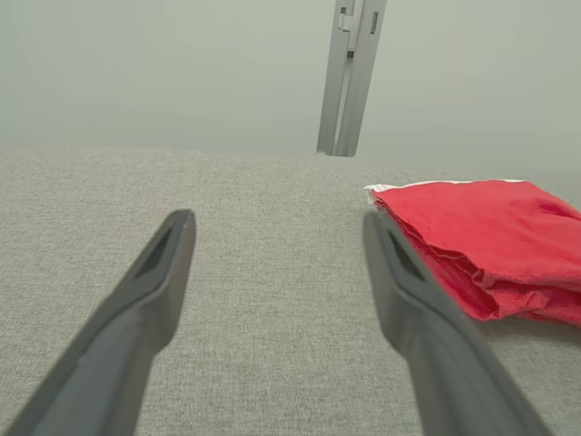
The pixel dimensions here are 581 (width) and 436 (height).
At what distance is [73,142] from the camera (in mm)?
768

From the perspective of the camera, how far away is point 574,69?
770mm

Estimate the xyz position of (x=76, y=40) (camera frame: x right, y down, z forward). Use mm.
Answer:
(-361, -302, 672)

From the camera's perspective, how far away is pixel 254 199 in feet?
1.235

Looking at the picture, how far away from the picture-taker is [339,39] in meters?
0.713

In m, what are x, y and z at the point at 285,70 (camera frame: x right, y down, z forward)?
(-0.008, -0.264, 0.734)

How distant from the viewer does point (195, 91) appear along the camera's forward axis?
29.04 inches

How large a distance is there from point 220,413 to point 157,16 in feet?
2.146

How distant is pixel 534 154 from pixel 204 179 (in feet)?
2.423

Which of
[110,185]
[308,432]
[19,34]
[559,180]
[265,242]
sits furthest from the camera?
[19,34]

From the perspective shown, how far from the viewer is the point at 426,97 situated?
0.773 metres

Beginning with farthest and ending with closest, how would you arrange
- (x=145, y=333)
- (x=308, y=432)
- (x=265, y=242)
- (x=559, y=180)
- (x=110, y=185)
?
1. (x=559, y=180)
2. (x=110, y=185)
3. (x=265, y=242)
4. (x=308, y=432)
5. (x=145, y=333)

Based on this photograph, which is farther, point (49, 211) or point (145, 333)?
point (49, 211)

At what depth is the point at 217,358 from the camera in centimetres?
23.5

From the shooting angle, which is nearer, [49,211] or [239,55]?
[49,211]

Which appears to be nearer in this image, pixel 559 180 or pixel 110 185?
pixel 110 185

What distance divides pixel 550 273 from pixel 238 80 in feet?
2.011

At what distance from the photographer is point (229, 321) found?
25.6 centimetres

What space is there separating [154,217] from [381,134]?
1.876 feet

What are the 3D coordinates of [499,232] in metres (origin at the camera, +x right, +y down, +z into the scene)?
(0.136, 0.009, 0.280)

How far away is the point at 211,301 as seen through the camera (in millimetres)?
267

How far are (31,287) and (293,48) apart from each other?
59.1cm

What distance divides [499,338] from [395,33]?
0.589 m
